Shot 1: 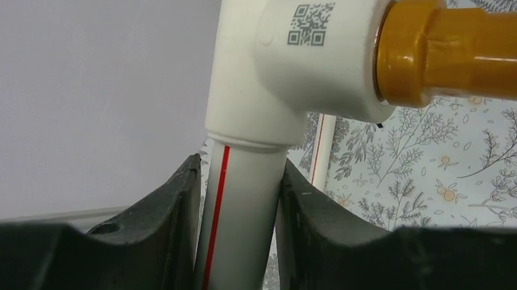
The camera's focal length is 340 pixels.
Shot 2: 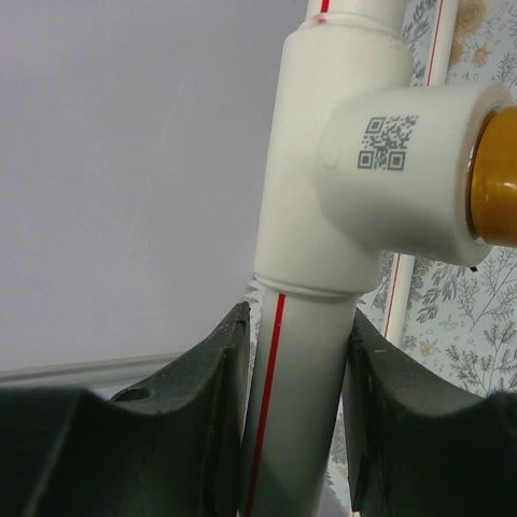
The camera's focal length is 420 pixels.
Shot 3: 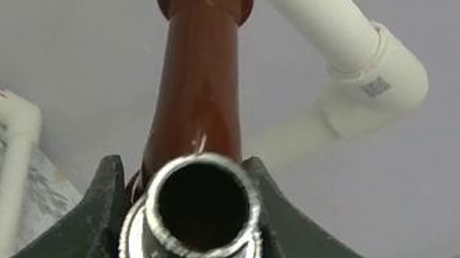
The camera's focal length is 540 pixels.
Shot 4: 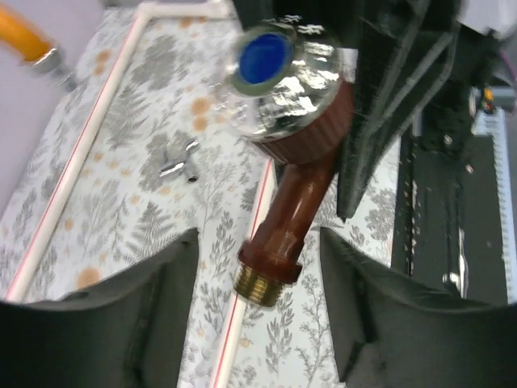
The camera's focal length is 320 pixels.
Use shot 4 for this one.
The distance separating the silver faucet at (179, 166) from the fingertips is 42 cm.
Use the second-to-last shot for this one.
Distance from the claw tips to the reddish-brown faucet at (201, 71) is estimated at 3 cm.
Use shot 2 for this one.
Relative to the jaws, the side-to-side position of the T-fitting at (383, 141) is 2 cm to the right.
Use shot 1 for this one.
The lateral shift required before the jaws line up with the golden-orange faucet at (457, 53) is 5 cm to the right.
